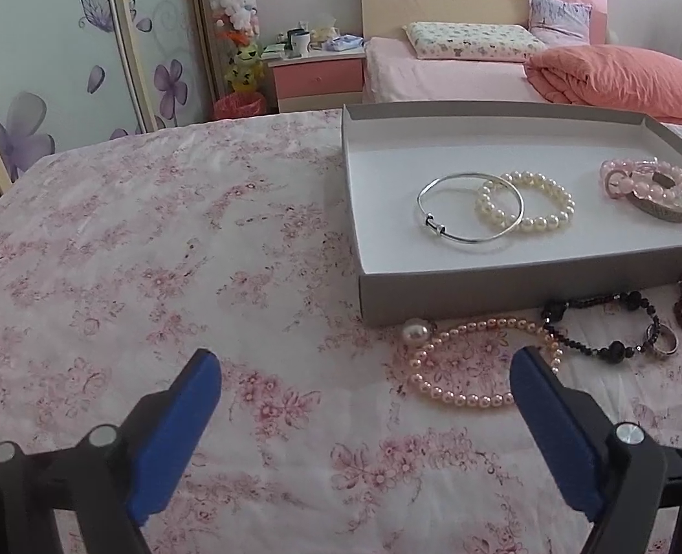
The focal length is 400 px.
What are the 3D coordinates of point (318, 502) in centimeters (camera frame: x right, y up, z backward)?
(-1.0, -8.5, -13.3)

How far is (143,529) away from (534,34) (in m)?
2.320

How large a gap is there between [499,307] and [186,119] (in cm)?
192.9

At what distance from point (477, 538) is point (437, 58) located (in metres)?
1.827

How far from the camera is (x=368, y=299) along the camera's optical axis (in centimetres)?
17.8

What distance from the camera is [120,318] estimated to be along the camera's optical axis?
20.8 centimetres

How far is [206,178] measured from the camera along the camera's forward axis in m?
0.315

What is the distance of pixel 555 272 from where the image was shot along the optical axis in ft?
0.554

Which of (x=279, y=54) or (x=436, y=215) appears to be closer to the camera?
(x=436, y=215)

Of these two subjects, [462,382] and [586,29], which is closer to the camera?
[462,382]

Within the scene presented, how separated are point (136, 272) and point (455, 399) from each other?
0.671ft

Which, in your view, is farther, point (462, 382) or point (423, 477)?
point (462, 382)

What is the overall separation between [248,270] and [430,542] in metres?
0.172

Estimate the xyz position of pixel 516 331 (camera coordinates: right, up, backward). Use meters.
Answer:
(0.086, -0.028, -0.182)

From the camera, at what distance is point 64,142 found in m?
0.905

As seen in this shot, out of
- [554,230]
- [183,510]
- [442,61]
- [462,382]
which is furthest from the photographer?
[442,61]

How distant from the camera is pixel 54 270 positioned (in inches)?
9.60

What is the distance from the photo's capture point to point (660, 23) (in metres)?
1.633

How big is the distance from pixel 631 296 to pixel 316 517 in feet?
0.631

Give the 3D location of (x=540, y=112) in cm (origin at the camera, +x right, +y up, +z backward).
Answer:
(18.7, 15.2, -31.6)

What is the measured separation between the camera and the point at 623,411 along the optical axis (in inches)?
5.48

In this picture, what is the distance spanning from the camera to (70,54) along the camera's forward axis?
33.67 inches

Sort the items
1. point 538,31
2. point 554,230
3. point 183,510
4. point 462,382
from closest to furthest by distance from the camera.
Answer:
point 183,510 → point 462,382 → point 554,230 → point 538,31
